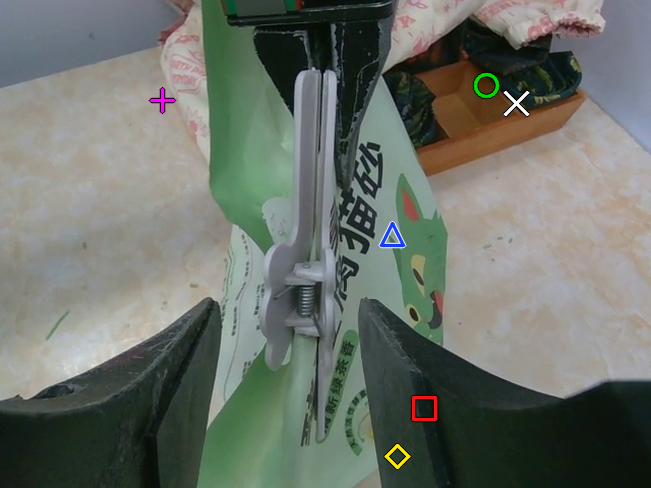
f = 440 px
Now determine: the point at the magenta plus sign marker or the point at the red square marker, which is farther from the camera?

The point at the magenta plus sign marker is further away.

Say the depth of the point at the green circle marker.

Roughly 0.468 meters.

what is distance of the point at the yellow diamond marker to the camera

I'd say 0.098 meters.

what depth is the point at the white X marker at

I'd estimate 0.447 meters.

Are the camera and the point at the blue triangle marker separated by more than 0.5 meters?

no

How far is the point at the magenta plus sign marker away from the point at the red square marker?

Around 0.472 meters, point to point.

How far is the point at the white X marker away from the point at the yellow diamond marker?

I'd say 0.432 meters.

